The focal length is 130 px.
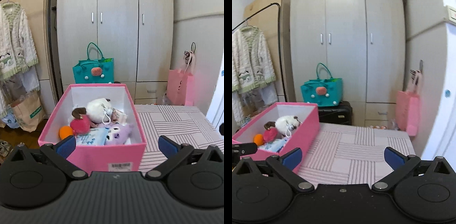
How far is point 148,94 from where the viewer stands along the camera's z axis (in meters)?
1.289

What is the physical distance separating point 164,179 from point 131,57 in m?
1.143

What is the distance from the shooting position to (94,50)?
1005 mm

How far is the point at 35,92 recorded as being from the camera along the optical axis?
115.5 centimetres

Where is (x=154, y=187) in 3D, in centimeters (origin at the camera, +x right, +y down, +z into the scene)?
(1.9, 3.4, 4.8)

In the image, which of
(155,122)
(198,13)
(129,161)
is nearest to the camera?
(129,161)

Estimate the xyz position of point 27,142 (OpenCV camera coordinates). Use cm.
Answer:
(-93.4, 34.3, 117.0)

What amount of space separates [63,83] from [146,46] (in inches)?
33.23

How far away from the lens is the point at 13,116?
102.4 centimetres

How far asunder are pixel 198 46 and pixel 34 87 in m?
1.512

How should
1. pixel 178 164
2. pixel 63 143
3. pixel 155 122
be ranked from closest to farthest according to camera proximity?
pixel 178 164 → pixel 63 143 → pixel 155 122

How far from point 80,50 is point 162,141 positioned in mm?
1078

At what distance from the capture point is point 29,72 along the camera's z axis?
104.4cm

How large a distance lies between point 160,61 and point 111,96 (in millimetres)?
893

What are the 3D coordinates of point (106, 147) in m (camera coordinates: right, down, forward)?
(-0.010, 0.061, 0.215)

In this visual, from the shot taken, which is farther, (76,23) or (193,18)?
(76,23)

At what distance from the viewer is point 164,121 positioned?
453 mm

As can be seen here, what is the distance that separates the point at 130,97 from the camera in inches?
14.76

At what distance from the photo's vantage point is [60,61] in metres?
1.019

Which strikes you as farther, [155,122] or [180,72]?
[180,72]

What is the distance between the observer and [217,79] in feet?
1.722

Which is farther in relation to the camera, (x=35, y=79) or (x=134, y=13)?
(x=35, y=79)

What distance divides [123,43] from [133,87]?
17.41 inches
